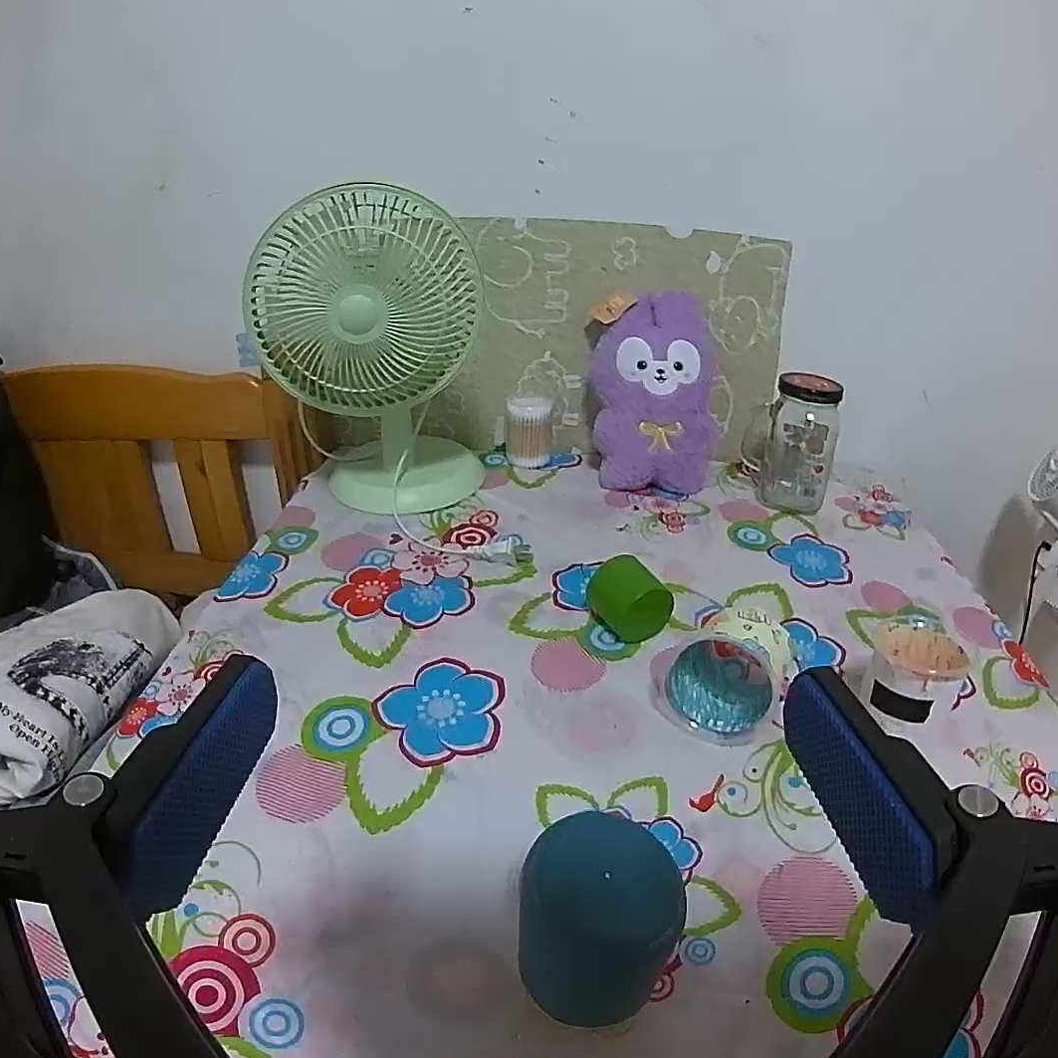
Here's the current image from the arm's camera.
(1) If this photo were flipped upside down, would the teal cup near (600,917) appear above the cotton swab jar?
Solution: yes
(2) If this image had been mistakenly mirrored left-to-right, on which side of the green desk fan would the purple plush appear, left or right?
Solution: left
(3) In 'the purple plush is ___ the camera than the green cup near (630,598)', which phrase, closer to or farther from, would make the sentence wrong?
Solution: closer to
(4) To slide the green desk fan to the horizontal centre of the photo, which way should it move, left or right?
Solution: right
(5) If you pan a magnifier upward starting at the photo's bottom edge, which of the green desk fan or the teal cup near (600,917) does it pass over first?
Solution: the teal cup
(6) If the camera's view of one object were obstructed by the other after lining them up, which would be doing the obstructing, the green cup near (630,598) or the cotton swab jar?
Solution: the green cup
